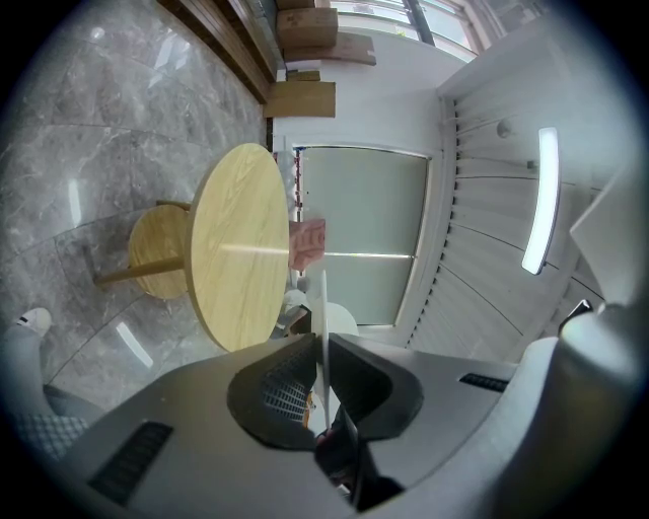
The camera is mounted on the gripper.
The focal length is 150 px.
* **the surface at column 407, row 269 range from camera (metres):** 2.61
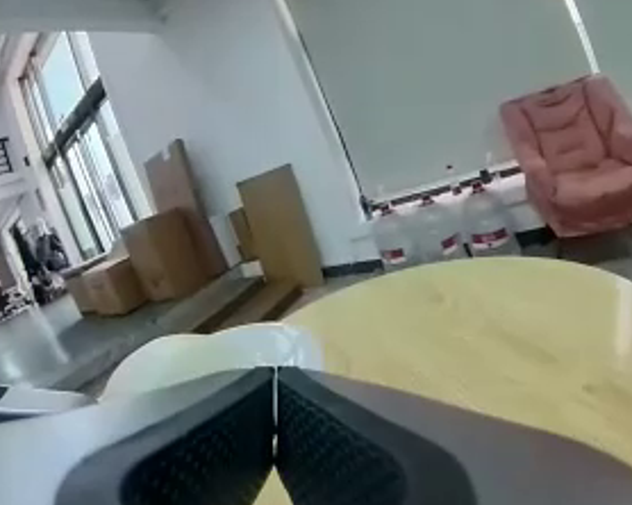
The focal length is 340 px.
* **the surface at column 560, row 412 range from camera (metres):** 0.26
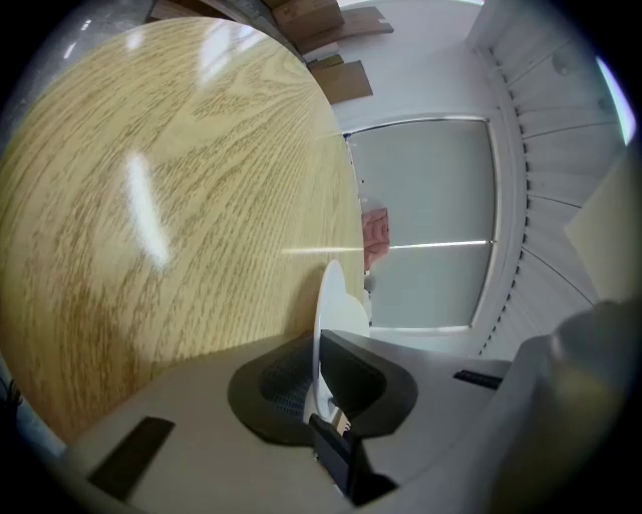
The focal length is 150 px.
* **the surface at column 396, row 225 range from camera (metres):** 1.93
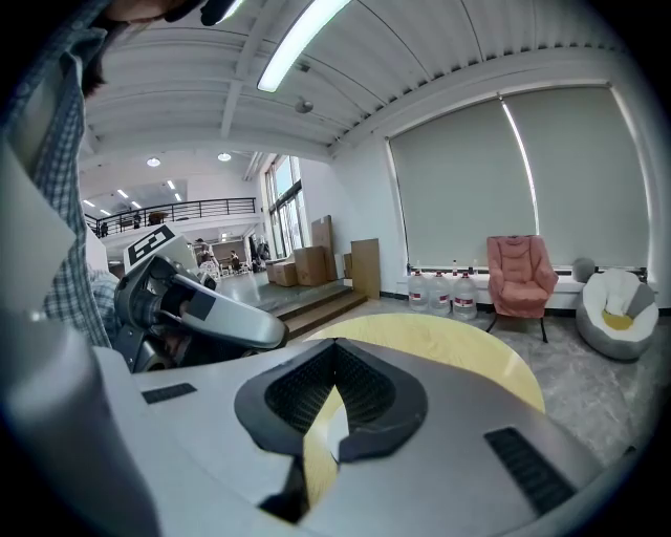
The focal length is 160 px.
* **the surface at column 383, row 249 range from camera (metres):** 2.40
